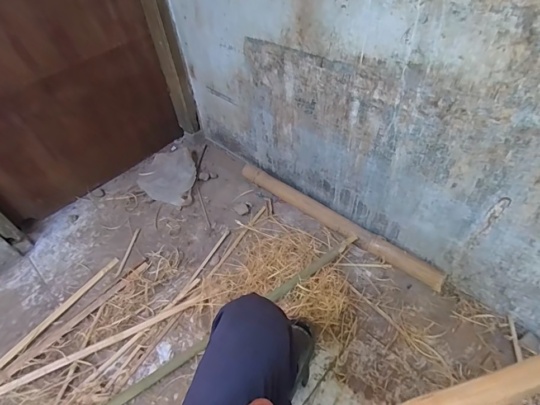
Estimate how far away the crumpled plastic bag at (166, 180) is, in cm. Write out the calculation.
Endpoints: (137, 177), (196, 177)
True size ≈ 26.2 cm
Size in pixels = 196 - 137 = 59 px
Focal length ≈ 330 px
Distance from the camera = focal length × true size / size in pixels = 330 × 26.2 / 59 = 146.5 cm
